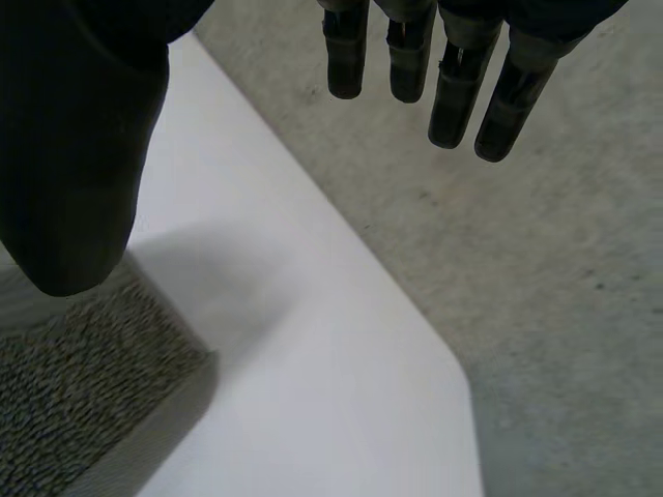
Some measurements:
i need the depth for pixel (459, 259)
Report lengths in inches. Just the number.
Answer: 21.8
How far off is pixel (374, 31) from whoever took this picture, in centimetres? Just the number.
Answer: 50.5
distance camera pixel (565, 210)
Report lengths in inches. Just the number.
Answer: 19.9
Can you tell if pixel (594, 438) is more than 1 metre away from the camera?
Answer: nope
